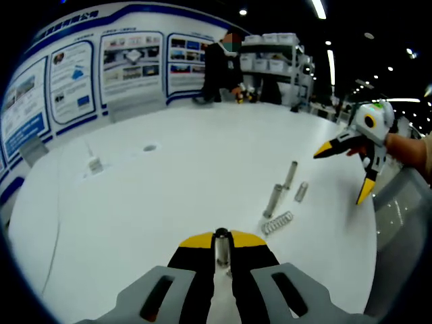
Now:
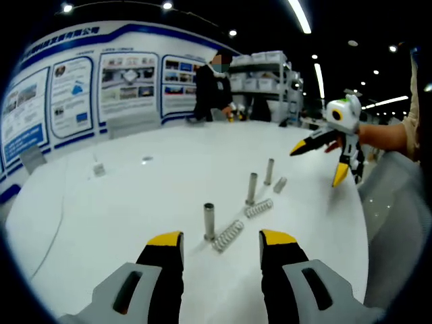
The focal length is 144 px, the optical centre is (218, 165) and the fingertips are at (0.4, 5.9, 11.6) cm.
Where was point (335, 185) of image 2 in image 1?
[360, 202]
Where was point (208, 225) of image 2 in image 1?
[223, 251]
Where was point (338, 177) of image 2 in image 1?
[364, 193]
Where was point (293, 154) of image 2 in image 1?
[316, 157]
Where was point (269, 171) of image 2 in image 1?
[291, 175]
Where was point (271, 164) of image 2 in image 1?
[293, 167]
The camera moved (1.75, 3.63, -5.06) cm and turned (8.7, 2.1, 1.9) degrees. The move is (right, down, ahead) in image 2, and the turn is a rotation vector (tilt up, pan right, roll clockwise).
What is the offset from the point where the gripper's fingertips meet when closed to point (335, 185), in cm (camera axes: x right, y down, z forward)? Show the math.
Match in image 1: (360, 202)
Lens distortion: too large to triangulate
Depth by eye ≈ 18.1 cm
Right of the camera ≈ 20.0 cm
Down from the camera ≈ 3.4 cm
From the fingertips = (right, down, depth) − fingertips = (20.0, 3.4, 18.1) − (0.4, 5.9, 11.6) = (19.6, -2.5, 6.5) cm
Between the fingers? no
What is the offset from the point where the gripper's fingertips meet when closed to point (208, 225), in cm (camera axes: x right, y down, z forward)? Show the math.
Match in image 1: (223, 251)
Lens distortion: too large to triangulate
Depth by eye ≈ 15.4 cm
Right of the camera ≈ -1.0 cm
Down from the camera ≈ 6.8 cm
From the fingertips = (right, down, depth) − fingertips = (-1.0, 6.8, 15.4) − (0.4, 5.9, 11.6) = (-1.4, 0.9, 3.8) cm
Between the fingers? no
